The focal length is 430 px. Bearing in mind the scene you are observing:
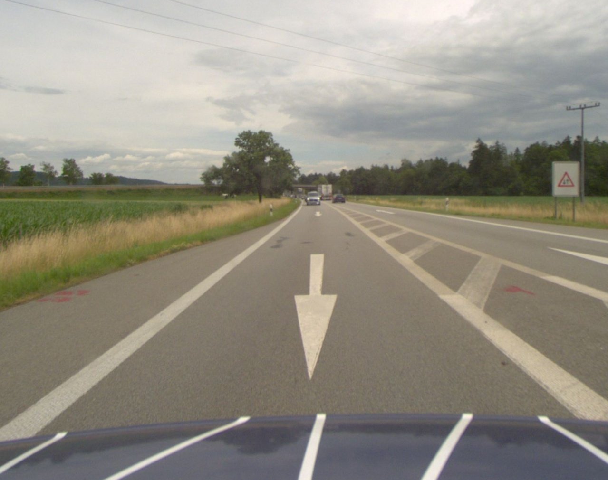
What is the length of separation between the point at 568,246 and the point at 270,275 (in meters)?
7.76

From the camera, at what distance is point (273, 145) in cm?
6414

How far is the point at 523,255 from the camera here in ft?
32.2

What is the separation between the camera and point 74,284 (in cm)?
863

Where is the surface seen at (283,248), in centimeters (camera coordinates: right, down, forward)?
(-63, 22, 1356)

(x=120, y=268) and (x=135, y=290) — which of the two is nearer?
(x=135, y=290)

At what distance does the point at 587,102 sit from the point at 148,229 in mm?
47500

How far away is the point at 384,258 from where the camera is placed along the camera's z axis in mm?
10413

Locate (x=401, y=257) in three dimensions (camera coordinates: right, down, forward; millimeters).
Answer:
(2358, 389, 10400)

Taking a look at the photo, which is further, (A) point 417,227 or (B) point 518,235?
(A) point 417,227

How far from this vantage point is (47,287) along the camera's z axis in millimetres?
8261

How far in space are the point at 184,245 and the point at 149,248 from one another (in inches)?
63.0

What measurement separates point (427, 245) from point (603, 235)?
214 inches

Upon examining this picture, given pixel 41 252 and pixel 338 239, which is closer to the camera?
pixel 41 252

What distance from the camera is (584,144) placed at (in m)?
45.4

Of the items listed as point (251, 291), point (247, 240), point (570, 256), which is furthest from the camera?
point (247, 240)

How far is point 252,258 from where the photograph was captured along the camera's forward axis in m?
11.6

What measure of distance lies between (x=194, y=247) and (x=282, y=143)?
179 feet

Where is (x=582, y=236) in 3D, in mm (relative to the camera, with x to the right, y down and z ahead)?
(8458, -117, 12815)

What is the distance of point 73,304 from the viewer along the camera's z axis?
7.20m

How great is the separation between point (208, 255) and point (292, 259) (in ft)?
9.15

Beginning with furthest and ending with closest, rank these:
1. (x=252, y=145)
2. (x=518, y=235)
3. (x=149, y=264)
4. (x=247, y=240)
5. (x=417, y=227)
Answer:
(x=252, y=145) > (x=417, y=227) > (x=247, y=240) > (x=518, y=235) > (x=149, y=264)

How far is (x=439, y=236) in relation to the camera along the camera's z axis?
14.4m
